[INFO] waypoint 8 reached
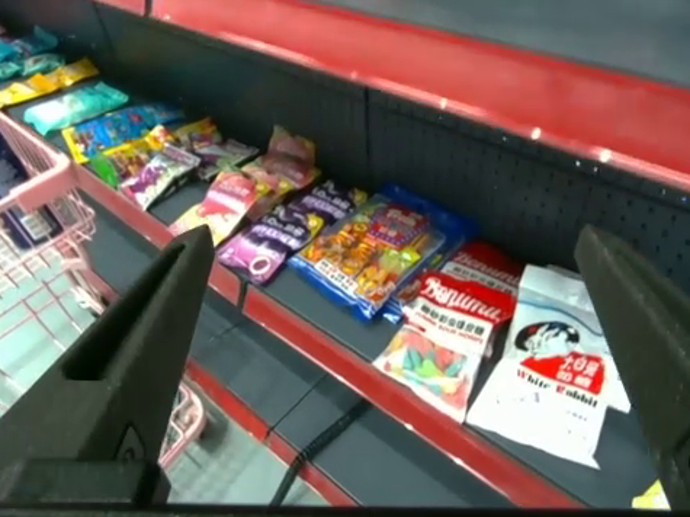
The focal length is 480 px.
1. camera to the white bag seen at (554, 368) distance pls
21.5 inches
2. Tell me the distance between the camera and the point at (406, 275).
26.6 inches
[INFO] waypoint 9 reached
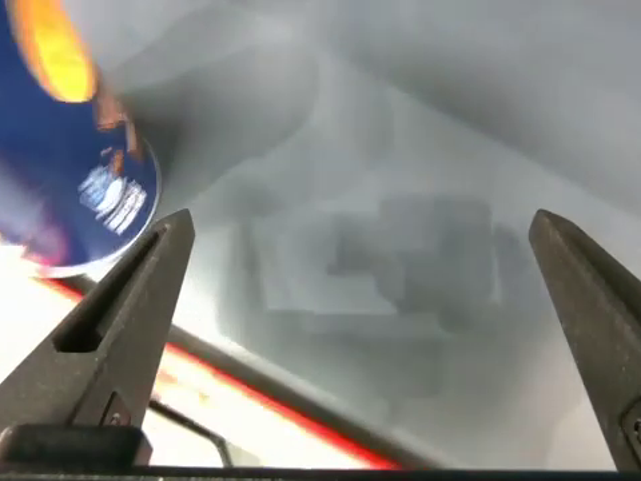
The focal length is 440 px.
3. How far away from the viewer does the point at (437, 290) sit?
7.1 inches
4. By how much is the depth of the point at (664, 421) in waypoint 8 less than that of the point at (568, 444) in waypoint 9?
3.2 inches
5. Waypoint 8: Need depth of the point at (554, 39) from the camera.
10.1 inches
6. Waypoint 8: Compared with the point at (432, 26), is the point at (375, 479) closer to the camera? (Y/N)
N
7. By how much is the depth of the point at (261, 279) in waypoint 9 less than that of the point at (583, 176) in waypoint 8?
16.7 inches
